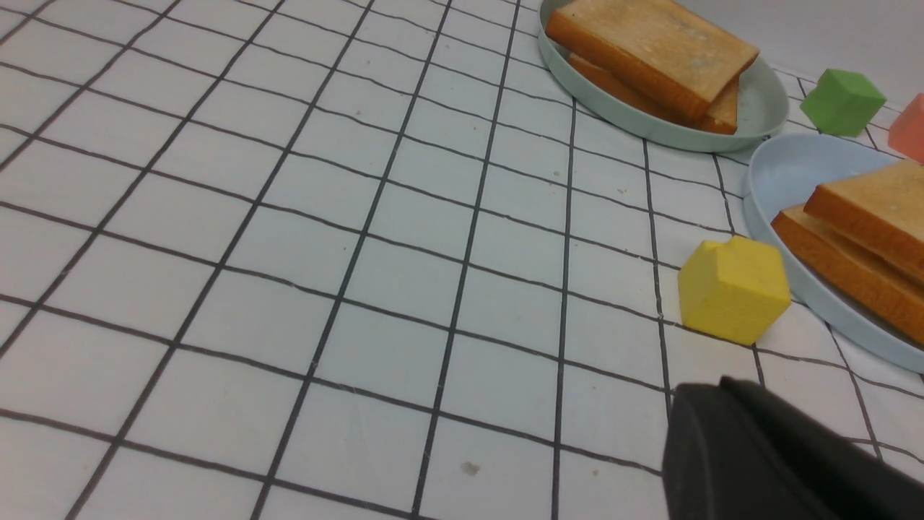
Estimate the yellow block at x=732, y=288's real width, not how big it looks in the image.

Around 5 centimetres, I'd say.

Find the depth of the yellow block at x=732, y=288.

I'd estimate 29 centimetres.

